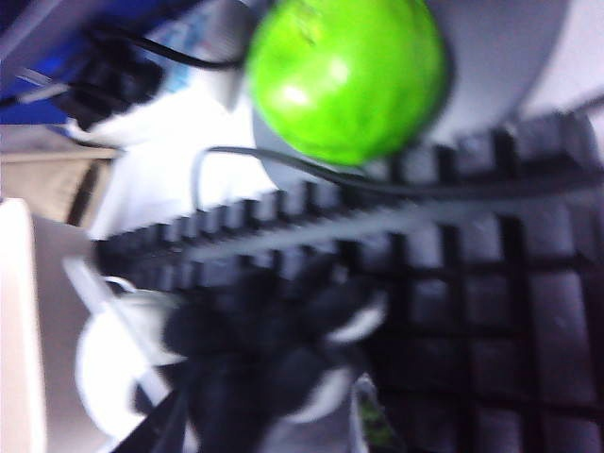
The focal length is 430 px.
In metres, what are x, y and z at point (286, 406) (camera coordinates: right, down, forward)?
(-0.005, 0.043, 0.103)

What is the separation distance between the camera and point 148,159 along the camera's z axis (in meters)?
0.418

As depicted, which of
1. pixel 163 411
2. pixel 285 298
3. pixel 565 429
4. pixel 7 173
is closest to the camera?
pixel 163 411

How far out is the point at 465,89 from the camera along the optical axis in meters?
0.192

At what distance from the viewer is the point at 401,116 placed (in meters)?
0.165

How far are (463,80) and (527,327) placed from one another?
0.116m

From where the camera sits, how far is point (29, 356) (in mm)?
237

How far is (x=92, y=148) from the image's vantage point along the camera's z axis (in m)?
0.444

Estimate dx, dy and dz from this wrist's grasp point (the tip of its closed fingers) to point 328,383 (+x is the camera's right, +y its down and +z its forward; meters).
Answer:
(0.014, 0.000, 0.005)

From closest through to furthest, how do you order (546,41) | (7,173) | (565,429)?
(565,429) → (546,41) → (7,173)

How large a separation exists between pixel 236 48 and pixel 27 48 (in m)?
0.149

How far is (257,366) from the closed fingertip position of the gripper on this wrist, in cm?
2.8

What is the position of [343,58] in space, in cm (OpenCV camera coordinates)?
(1.3, -5.8, 15.0)

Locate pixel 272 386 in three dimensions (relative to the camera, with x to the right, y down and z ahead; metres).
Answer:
(-0.009, 0.041, 0.109)

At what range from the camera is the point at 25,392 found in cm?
30.9

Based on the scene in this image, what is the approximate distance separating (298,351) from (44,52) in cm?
23.6

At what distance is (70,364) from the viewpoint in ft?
0.823

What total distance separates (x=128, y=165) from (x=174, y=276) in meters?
0.243

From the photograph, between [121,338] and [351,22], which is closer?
[351,22]

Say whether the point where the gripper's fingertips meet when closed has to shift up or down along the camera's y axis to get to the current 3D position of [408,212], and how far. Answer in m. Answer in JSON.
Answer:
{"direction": "up", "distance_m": 0.042}

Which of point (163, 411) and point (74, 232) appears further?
point (74, 232)

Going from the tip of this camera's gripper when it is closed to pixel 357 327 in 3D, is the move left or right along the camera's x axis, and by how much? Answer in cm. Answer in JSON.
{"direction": "right", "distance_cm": 2.2}

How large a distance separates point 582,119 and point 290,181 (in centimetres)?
15.3

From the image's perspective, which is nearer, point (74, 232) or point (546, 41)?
point (546, 41)

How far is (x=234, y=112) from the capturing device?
13.24 inches

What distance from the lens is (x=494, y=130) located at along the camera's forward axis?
0.141 meters

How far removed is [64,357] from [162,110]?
0.203m
